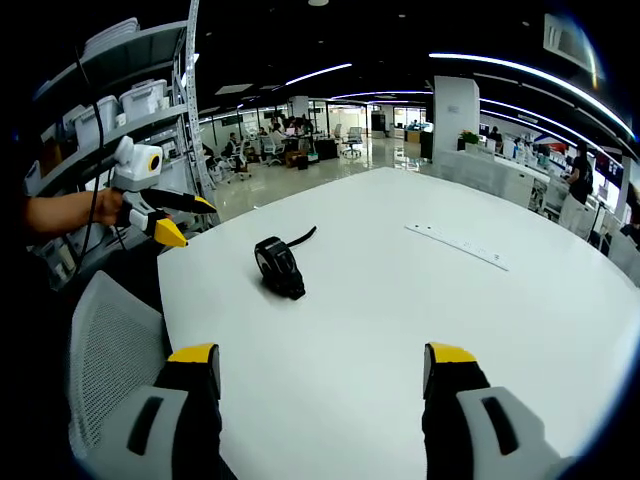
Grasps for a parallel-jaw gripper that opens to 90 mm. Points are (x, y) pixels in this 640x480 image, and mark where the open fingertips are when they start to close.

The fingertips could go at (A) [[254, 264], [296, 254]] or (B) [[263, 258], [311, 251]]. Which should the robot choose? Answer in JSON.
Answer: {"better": "A", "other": "finger_hits_object"}

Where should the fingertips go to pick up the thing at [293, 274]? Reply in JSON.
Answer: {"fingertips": [[255, 272], [294, 248]]}

